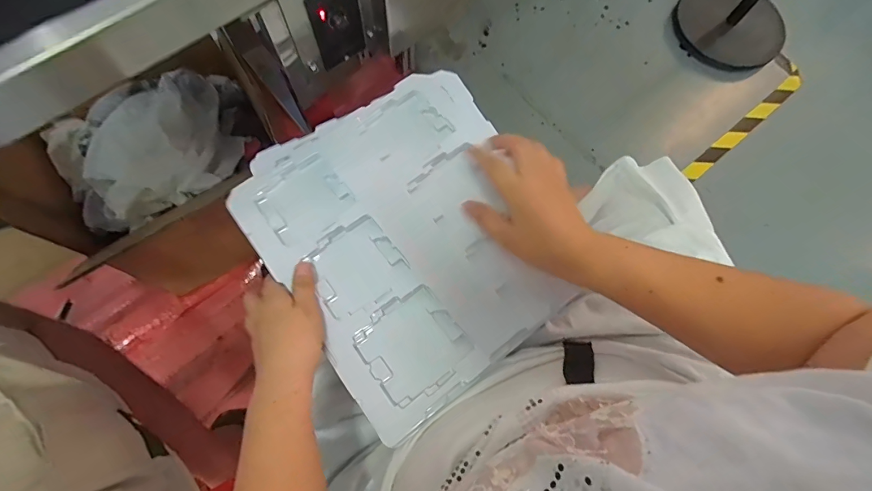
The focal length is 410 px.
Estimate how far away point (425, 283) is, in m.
0.425
